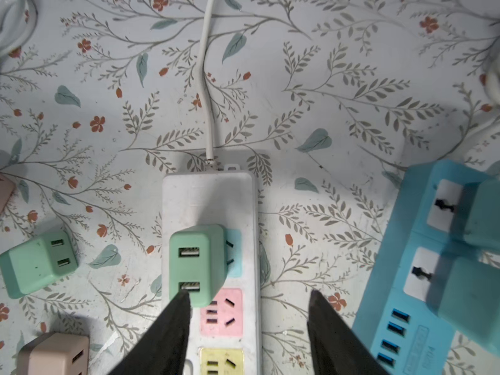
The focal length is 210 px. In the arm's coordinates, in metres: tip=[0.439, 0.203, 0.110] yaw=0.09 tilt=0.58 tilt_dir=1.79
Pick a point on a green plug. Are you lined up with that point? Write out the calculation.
Green plug: at (41, 260)
Where the gripper would land: (255, 260)
Error right in the picture ~ -0.187 m
Error up in the picture ~ -0.004 m
Picture right, in the arm's axes = (cos(yaw), sin(yaw)) = (cos(0.09), sin(0.09)) = (0.996, 0.090)
Picture up, in the arm's axes = (-sin(yaw), cos(yaw)) = (-0.090, 0.996)
Move = error right * picture right + error up * picture up = -0.187 * (0.996, 0.090) + (-0.004) * (-0.090, 0.996) = (-0.186, -0.021) m
Target = tip + move = (0.439, 0.203) + (-0.186, -0.021) = (0.253, 0.182) m
Length of the move = sqrt((-0.186)**2 + (-0.021)**2) = 0.187 m
Lined up (within 0.02 m)? 0.187 >= 0.02, so no
